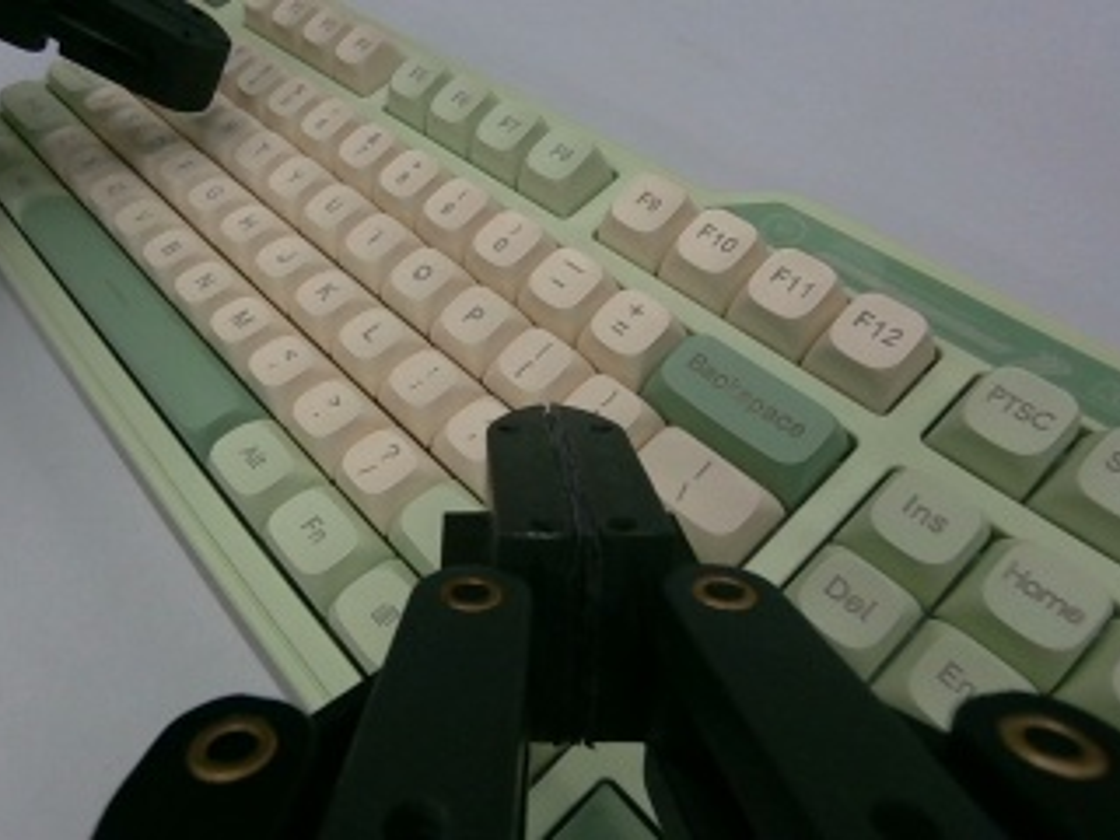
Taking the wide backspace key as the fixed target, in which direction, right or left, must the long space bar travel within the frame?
right

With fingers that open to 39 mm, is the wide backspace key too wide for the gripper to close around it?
No.

